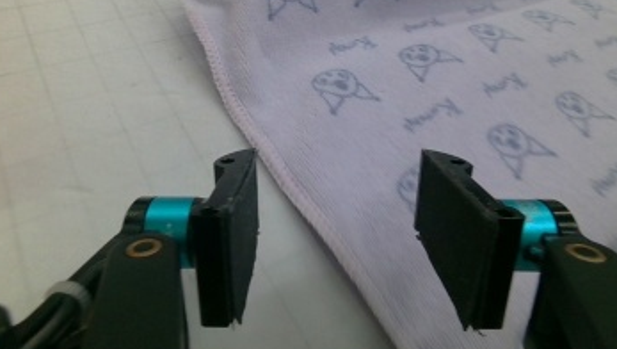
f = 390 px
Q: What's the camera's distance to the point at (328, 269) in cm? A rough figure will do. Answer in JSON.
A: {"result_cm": 12}
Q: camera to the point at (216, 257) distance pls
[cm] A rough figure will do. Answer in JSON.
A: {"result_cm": 7}
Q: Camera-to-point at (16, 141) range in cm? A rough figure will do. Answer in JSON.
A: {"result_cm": 13}
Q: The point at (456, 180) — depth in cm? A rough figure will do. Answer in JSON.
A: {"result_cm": 8}
